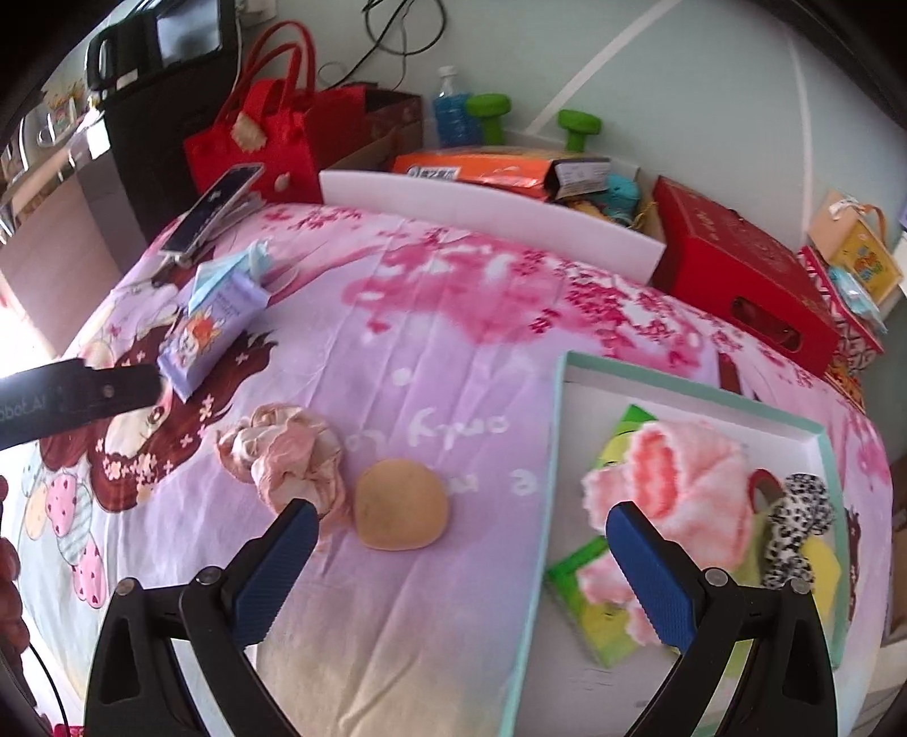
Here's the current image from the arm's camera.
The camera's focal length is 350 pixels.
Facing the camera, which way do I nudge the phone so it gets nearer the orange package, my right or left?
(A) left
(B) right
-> A
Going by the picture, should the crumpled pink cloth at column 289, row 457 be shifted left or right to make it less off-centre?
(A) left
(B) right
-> B
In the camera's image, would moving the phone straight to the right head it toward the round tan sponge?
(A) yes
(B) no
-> A
